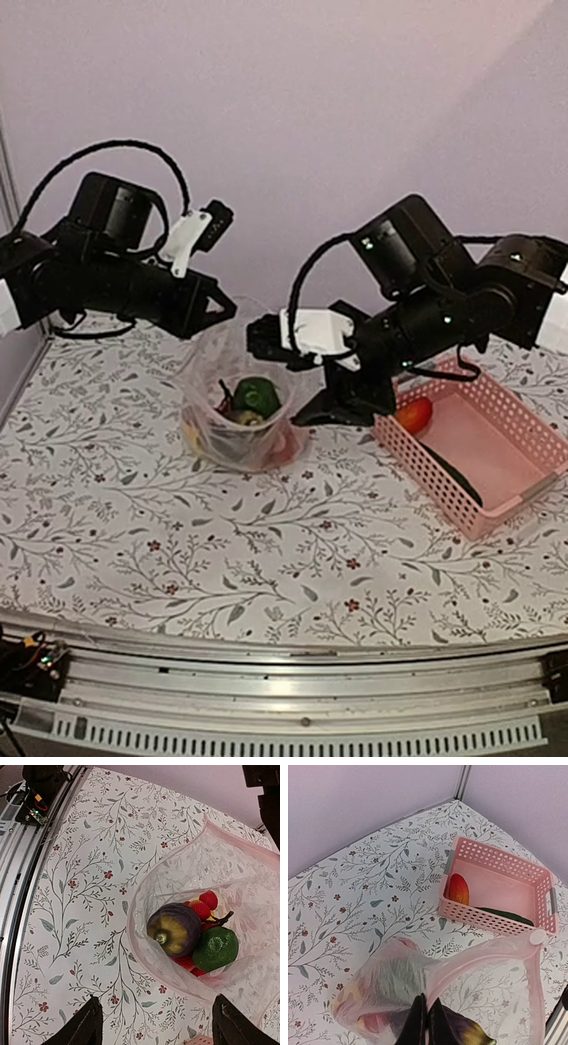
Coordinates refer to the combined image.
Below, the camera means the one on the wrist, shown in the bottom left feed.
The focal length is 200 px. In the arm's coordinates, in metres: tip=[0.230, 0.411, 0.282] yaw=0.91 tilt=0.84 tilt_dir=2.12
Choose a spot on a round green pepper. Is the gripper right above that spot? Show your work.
Round green pepper: at (216, 946)
Where the gripper would land: (102, 979)
Gap right in the picture ≈ 0.135 m
Gap up in the picture ≈ 0.045 m
Picture right, in the arm's axes = (cos(yaw), sin(yaw)) = (cos(0.91), sin(0.91)) = (0.614, 0.790)
Picture up, in the arm's axes = (-sin(yaw), cos(yaw)) = (-0.790, 0.614)
Move = gap right × picture right + gap up × picture up = 0.135 × (0.614, 0.790) + 0.045 × (-0.790, 0.614) = (0.047, 0.134) m
Goal = tip + move = (0.230, 0.411) + (0.047, 0.134) = (0.277, 0.545) m
Distance to move = √(0.047² + 0.134²) = 0.142 m
Lined up (within 0.02 m)? 0.142 ≥ 0.02, so no
